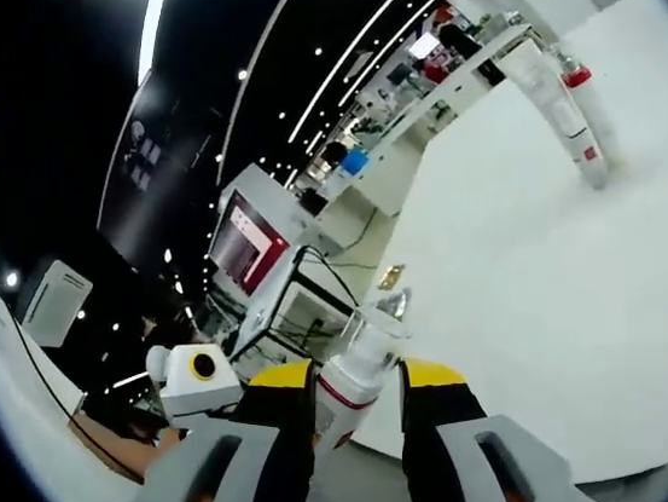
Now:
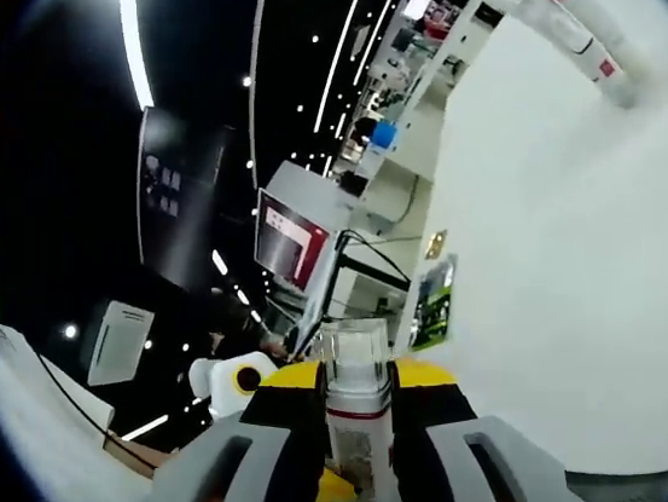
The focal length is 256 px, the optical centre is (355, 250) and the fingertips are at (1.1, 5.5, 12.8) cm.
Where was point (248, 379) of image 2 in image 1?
[204, 365]
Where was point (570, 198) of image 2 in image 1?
[531, 255]
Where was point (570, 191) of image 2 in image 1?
[532, 249]
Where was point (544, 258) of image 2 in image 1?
[497, 302]
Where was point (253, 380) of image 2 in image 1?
[207, 367]
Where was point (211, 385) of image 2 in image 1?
[168, 369]
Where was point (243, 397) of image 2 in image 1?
[200, 382]
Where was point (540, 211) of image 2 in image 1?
[500, 261]
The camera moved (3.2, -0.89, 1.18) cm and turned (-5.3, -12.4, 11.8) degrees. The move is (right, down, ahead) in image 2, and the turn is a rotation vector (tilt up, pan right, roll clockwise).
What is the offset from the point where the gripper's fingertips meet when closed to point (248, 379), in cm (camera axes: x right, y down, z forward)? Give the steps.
Match in image 1: (204, 365)
Lens distortion: too large to triangulate
Depth by eye ~ 18.5 cm
Right of the camera ~ -9.2 cm
Down from the camera ~ 11.0 cm
From the fingertips = (right, down, depth) - fingertips = (-9.2, 11.0, 18.5) - (1.1, 5.5, 12.8) = (-10.3, 5.5, 5.7) cm
Would the fingertips close on that exact spot? no
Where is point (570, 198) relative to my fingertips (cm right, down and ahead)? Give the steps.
Match in image 1: (531, 255)
Lens distortion: too large to triangulate
Depth by eye ~ 20.0 cm
Right of the camera ~ 23.3 cm
Down from the camera ~ -5.5 cm
From the fingertips = (right, down, depth) - fingertips = (23.3, -5.5, 20.0) - (1.1, 5.5, 12.8) = (22.2, -11.0, 7.2) cm
Would the fingertips close on that exact spot? no
